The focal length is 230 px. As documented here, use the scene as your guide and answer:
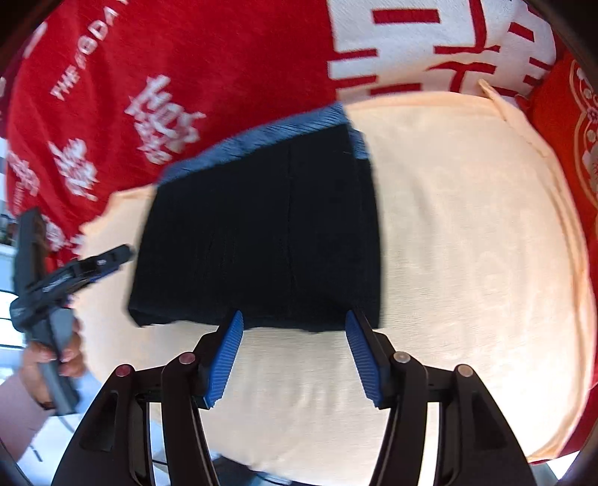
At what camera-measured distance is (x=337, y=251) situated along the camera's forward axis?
14.1cm

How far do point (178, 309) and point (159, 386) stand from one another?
127 mm

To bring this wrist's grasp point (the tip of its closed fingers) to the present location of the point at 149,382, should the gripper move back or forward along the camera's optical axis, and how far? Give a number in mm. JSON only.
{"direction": "back", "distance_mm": 66}

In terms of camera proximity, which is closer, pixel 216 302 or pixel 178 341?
pixel 216 302

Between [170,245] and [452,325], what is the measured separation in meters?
0.268

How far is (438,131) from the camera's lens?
7.67 inches

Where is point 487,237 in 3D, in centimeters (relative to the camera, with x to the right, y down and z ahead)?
(17.7, -1.6, 15.5)

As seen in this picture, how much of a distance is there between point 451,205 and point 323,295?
0.507 feet

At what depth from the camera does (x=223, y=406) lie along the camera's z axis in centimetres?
22.0

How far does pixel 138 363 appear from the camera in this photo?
318 millimetres

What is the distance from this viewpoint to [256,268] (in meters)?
0.159

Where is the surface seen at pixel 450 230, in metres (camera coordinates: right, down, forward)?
(0.142, -0.021, 0.172)

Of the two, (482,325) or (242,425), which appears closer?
(482,325)

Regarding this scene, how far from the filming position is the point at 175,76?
0.193 metres

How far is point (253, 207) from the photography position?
0.587 feet

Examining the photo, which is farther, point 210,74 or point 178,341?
point 178,341

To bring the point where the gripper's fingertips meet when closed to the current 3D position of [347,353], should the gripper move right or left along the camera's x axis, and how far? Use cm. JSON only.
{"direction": "right", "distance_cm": 4.5}

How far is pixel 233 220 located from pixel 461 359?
0.746 ft

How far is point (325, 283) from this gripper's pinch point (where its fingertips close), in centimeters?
2.7

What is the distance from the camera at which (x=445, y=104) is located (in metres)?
0.194

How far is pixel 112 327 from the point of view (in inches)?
14.32

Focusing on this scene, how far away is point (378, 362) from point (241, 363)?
0.184 meters

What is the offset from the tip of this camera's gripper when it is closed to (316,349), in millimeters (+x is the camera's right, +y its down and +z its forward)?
(19, 47, 62)

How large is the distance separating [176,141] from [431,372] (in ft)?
1.283

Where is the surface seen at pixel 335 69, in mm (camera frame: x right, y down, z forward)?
(47, -207, 193)
